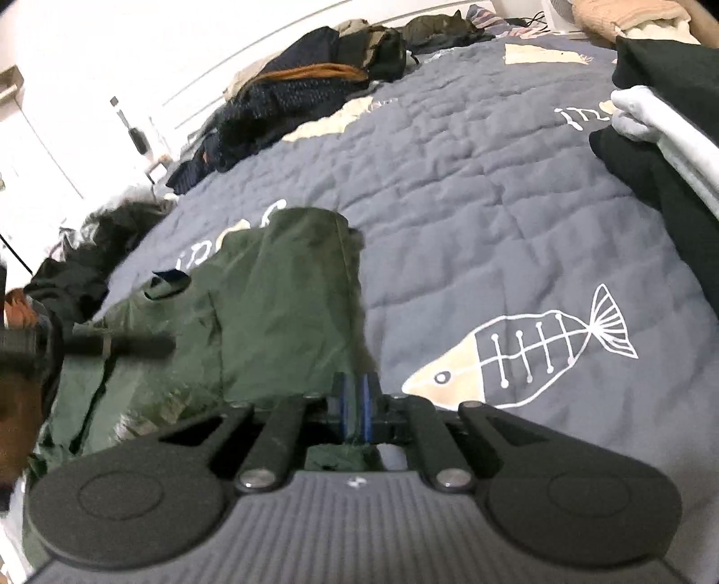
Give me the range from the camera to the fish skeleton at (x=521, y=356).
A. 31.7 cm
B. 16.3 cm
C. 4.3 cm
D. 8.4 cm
B
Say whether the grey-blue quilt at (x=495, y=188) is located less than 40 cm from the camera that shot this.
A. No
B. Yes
B
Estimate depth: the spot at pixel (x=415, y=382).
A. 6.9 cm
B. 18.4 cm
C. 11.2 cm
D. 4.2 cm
B
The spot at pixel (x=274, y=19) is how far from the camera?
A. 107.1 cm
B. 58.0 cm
A
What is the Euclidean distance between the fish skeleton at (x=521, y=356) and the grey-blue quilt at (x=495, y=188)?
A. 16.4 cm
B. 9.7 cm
A
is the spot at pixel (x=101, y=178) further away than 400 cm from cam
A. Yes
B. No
B
